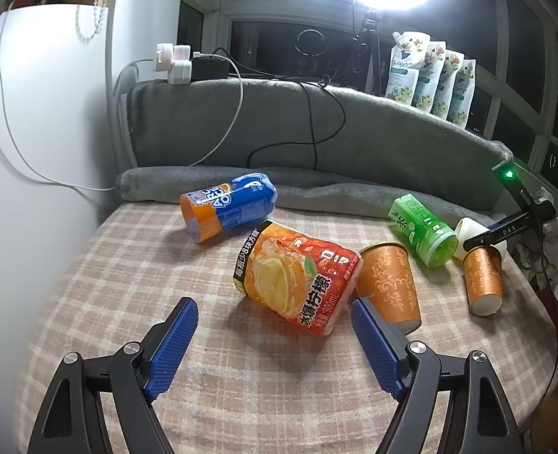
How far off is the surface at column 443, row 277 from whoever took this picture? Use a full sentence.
In camera coordinates, the surface at column 443, row 277 has a depth of 28.7 centimeters.

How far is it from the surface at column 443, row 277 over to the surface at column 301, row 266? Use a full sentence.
The direct distance between the surface at column 443, row 277 and the surface at column 301, row 266 works out to 25.9 centimeters.

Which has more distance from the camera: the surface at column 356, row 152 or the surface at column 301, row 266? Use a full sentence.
As for the surface at column 301, row 266 and the surface at column 356, row 152, the farther away is the surface at column 356, row 152.

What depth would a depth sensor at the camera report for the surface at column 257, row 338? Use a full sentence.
In this image, the depth of the surface at column 257, row 338 is roughly 20.1 centimeters.

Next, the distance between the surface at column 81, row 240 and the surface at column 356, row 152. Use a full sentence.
In the real scene, the surface at column 81, row 240 and the surface at column 356, row 152 are separated by 50.6 centimeters, point to point.

